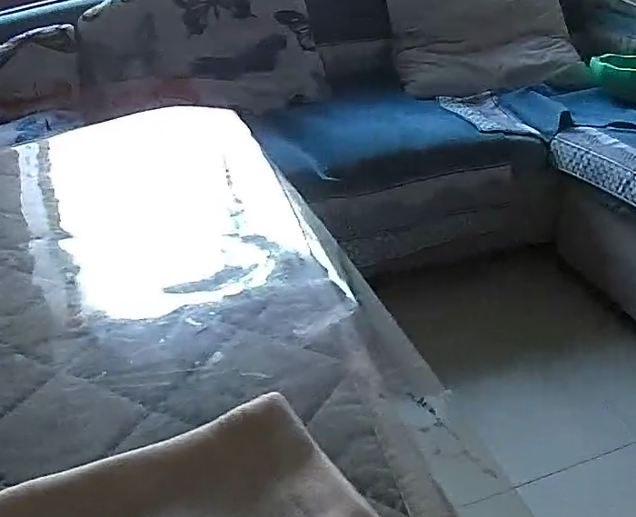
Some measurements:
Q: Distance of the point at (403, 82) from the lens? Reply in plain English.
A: Looking through the camera, the point at (403, 82) is about 1931 mm away.
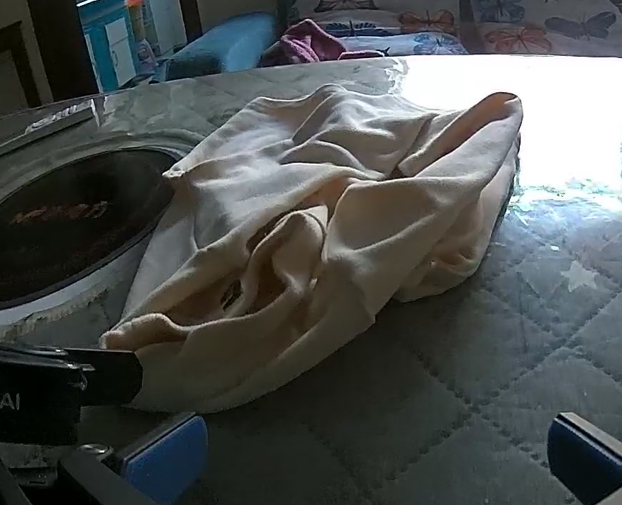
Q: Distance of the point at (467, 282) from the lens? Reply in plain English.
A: Looking through the camera, the point at (467, 282) is about 256 mm away.
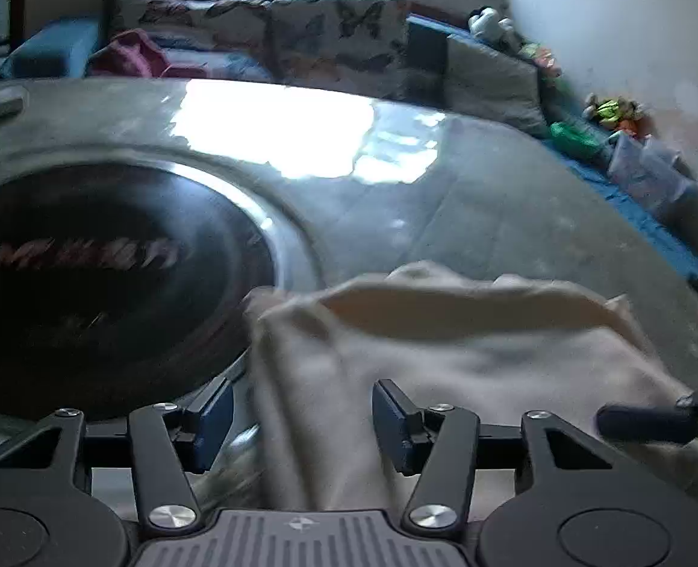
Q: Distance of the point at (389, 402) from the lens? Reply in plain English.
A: Looking through the camera, the point at (389, 402) is about 123 mm away.
